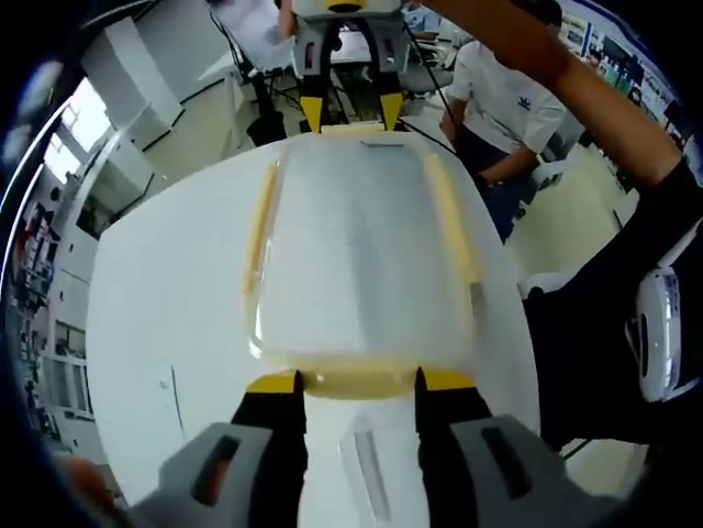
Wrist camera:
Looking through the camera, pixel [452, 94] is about six hundred forty-nine millimetres away.
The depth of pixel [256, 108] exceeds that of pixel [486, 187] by one thousand two hundred forty-five millimetres.
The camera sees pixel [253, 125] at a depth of one thousand two hundred thirty-seven millimetres.
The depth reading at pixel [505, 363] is two hundred thirty-seven millimetres.
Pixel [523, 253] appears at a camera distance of one thousand thirty-six millimetres.
